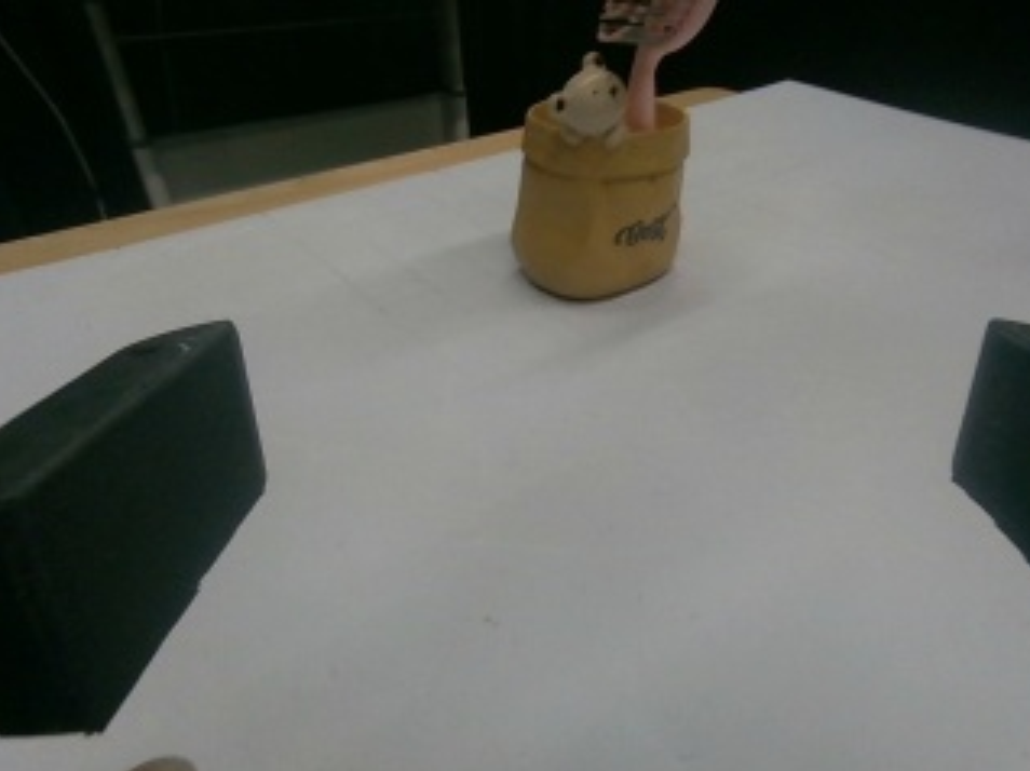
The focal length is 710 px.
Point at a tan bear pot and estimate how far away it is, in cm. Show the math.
Position in the image: (600, 218)
Endpoints: (520, 190), (678, 208)
Span in pixels = sqrt((678 - 520)^2 + (208 - 190)^2) = 159 px
Real span: about 7.5 cm
Depth = focal length * real span / span in pixels = 710 * 7.5 / 159 = 33.5 cm
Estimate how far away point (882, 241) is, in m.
0.404
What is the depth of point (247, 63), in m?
1.529
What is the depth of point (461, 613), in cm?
19.7
